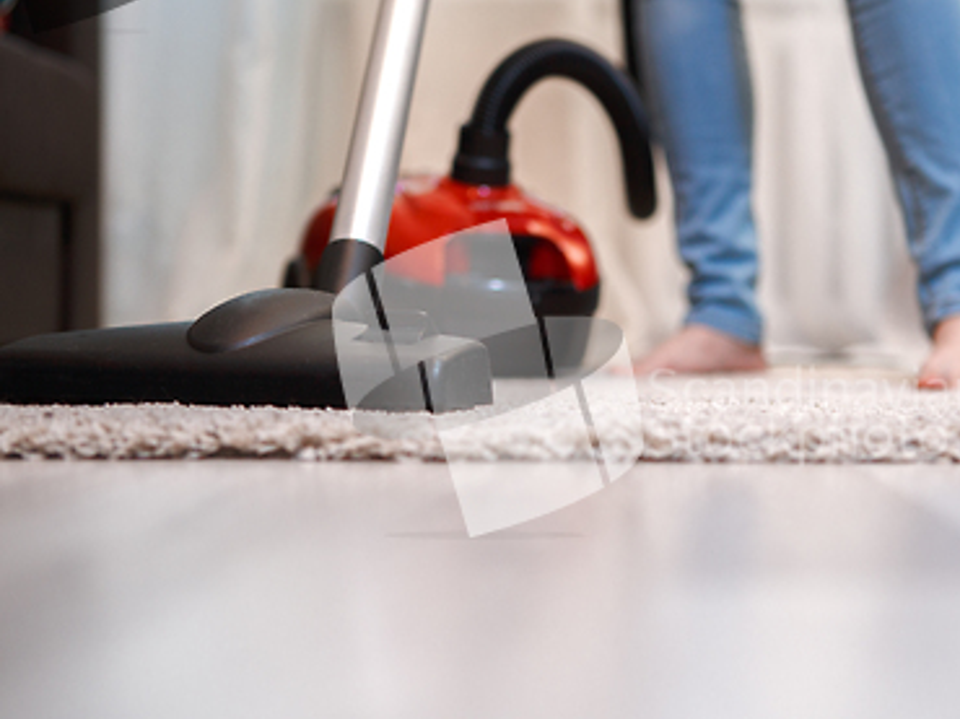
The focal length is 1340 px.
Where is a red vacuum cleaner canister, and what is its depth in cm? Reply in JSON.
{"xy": [502, 198], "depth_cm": 119.9}
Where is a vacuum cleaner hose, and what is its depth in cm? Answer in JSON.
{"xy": [520, 81], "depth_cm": 118.0}
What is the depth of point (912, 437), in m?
0.69
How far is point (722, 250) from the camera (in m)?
1.37
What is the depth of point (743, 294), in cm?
137.9
